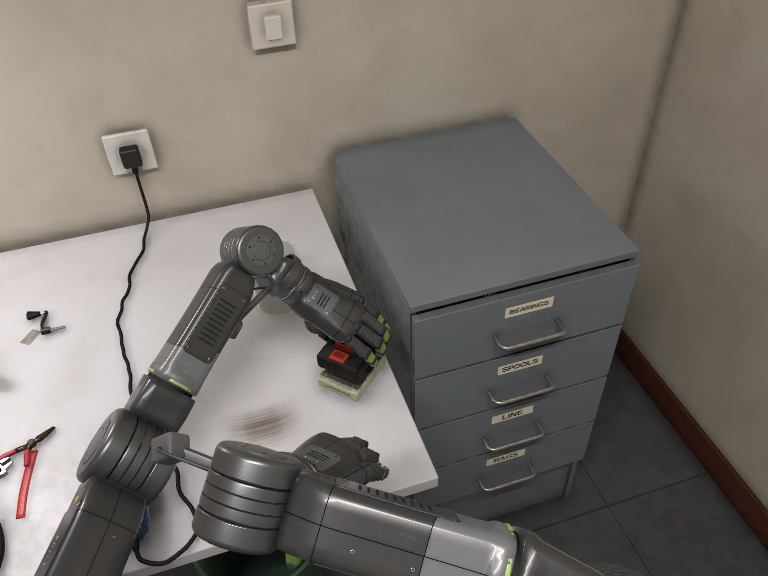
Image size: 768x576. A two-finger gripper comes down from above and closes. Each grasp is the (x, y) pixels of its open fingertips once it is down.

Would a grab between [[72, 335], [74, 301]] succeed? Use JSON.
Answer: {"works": false, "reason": "misses"}

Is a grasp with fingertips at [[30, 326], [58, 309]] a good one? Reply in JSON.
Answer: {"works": true}

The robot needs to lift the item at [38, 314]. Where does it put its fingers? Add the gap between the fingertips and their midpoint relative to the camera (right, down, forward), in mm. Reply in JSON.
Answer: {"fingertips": [[42, 341], [44, 307]], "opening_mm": 87, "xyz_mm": [-592, 64, 1215]}

